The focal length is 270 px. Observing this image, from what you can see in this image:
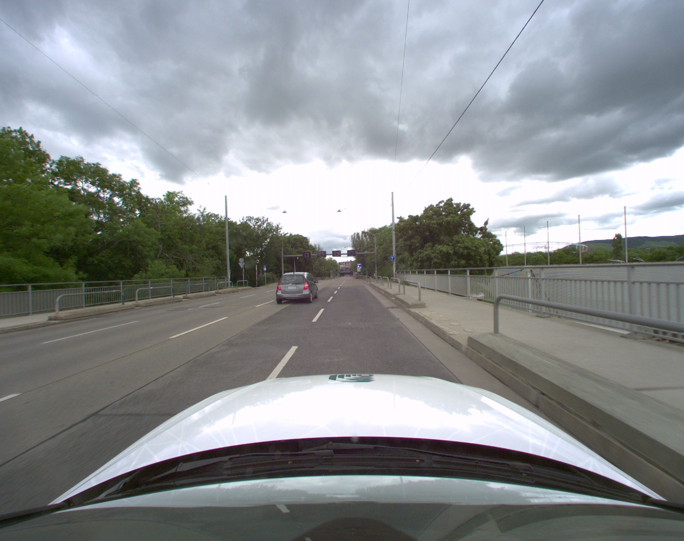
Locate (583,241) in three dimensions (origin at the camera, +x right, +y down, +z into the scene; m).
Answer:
(32.79, -3.86, 36.33)

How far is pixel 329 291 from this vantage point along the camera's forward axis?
22123 millimetres

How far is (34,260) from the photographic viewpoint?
14237mm

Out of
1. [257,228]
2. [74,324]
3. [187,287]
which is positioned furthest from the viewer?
[257,228]

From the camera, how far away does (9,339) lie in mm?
7739

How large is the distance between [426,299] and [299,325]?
6.56 meters

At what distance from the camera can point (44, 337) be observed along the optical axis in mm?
7722

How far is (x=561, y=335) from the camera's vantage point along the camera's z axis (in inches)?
201

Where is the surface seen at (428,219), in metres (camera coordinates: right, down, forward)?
(7.56, -4.38, 23.60)

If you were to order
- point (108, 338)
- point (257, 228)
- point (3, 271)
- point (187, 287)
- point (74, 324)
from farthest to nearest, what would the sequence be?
point (257, 228) → point (187, 287) → point (3, 271) → point (74, 324) → point (108, 338)

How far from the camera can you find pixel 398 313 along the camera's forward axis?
963cm

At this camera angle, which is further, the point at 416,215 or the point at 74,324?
the point at 416,215

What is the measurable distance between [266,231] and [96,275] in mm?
31447

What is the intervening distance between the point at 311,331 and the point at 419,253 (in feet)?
68.1

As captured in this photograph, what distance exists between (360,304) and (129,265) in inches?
835

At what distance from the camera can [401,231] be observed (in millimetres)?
30286

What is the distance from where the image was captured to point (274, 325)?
26.4 feet

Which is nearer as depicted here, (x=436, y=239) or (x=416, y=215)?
(x=416, y=215)

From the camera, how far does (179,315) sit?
11.0 meters

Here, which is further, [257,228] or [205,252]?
[257,228]

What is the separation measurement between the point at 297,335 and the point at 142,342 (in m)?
3.49

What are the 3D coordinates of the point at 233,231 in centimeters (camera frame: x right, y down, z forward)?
(-2139, -761, 5491)

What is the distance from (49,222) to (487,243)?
28.1m
